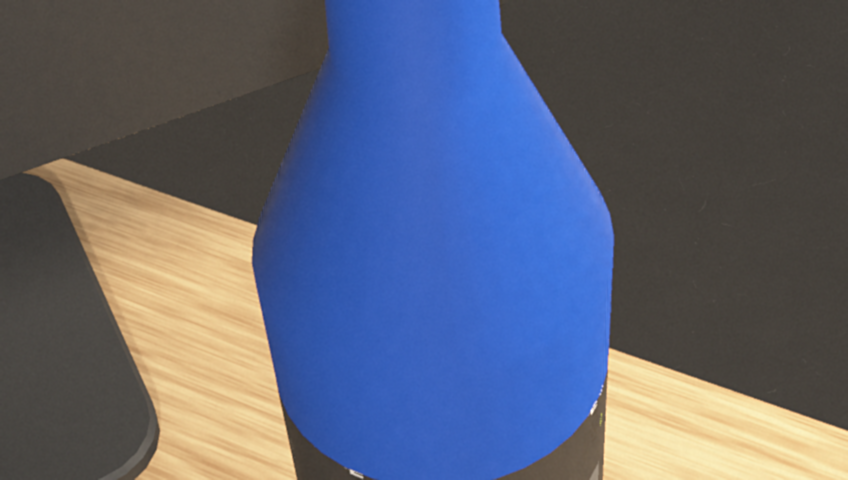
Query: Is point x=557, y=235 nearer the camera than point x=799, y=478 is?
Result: yes
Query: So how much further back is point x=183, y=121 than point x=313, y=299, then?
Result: 62.0 inches
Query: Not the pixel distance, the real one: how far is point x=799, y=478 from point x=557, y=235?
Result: 9.2 inches
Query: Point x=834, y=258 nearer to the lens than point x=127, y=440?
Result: no
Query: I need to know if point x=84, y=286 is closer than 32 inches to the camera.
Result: yes
